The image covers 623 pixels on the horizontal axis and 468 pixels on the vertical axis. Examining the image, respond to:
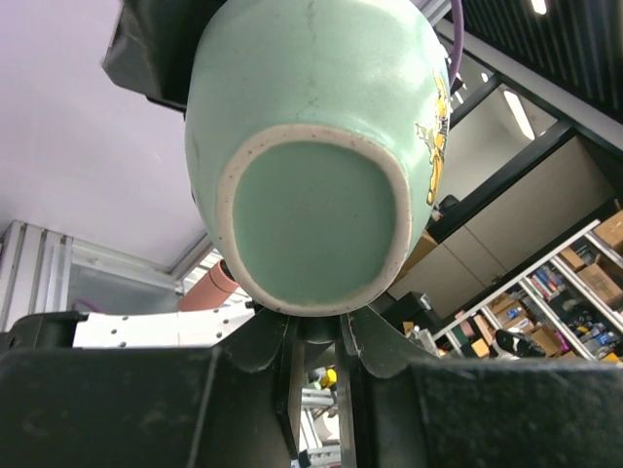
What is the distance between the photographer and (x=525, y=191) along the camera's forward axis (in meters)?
3.892

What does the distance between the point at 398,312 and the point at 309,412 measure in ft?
9.544

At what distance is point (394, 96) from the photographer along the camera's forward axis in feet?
0.258

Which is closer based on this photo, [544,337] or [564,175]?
[544,337]

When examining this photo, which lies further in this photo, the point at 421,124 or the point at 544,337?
the point at 544,337

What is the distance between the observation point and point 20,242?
0.599m

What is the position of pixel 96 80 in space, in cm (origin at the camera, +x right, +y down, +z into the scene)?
(-29.4, -20.6, 50.3)

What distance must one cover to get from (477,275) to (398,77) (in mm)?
4379

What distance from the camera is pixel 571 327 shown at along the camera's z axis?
286.0 cm

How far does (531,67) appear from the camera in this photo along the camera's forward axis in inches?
153.22

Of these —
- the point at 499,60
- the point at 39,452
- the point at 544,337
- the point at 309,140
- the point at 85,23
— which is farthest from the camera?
the point at 499,60

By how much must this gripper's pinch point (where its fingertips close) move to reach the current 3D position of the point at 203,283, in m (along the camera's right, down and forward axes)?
(-0.216, 0.074, 0.575)

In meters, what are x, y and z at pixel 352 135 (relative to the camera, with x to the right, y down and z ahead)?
(0.007, -0.018, 0.070)

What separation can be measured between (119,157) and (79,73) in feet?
0.444

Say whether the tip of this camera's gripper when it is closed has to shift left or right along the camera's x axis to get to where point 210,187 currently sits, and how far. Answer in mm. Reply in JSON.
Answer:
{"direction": "left", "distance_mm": 24}

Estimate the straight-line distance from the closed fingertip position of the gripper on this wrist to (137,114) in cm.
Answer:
52.0

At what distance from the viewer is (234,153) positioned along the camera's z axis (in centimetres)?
7.2

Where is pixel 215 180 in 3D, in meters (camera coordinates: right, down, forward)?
(-0.021, -0.011, 0.079)

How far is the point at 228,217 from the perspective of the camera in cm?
8.0

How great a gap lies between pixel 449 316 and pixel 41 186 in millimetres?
3999

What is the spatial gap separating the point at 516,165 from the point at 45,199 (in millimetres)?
4170

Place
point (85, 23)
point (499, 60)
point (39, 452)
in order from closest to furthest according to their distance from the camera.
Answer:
point (39, 452) → point (85, 23) → point (499, 60)

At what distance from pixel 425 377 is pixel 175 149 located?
2.120 feet

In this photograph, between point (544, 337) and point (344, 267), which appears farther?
point (544, 337)

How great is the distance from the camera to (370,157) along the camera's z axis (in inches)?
2.87

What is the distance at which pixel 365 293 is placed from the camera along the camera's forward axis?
0.092 meters

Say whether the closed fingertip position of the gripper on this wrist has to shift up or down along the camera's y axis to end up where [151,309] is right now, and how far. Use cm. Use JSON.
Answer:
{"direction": "down", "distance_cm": 12.0}
